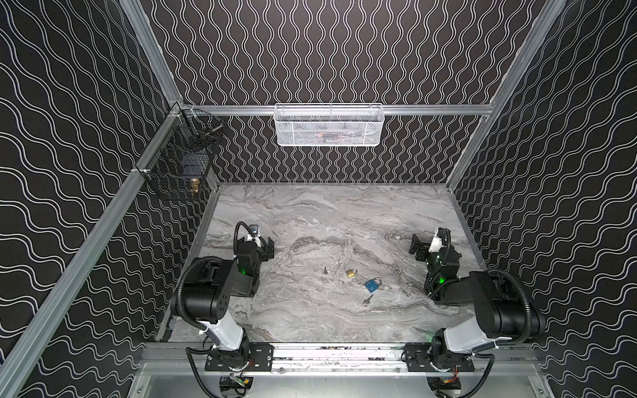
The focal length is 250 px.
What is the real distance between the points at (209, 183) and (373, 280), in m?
0.898
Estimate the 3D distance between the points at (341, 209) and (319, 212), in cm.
10.0
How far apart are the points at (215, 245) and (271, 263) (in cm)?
24.9
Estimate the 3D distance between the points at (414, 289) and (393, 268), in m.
0.102
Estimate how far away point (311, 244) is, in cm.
101.2
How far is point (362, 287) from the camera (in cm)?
90.1
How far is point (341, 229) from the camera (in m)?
1.056
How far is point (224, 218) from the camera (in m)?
1.098
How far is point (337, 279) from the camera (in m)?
0.922
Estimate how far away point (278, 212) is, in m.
1.117
